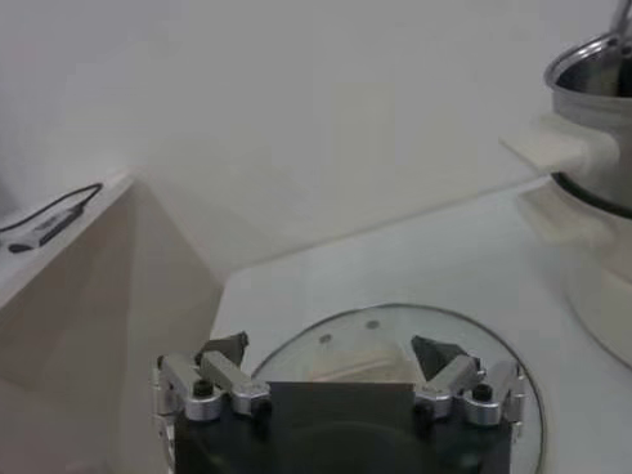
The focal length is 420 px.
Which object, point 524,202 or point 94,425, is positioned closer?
point 524,202

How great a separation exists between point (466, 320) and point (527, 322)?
0.186 ft

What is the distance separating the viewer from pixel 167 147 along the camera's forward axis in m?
0.622

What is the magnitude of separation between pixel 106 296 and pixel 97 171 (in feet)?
0.760

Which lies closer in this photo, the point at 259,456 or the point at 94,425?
the point at 259,456

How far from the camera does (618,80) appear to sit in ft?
1.168

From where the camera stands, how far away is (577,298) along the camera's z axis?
1.244 feet

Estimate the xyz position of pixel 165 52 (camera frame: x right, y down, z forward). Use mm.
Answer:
(-201, -246, 563)

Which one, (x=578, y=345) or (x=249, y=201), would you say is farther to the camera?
(x=249, y=201)

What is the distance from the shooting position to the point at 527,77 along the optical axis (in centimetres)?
56.6

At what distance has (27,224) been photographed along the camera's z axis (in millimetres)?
527

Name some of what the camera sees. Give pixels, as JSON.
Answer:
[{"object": "cover", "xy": [389, 338]}]

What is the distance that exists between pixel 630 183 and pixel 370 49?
0.386 m

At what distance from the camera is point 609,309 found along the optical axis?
328 mm

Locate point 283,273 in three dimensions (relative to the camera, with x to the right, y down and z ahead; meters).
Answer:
(-0.049, 0.055, 0.641)

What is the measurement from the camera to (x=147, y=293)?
738 mm

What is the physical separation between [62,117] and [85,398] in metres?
0.570

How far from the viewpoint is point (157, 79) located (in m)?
0.579
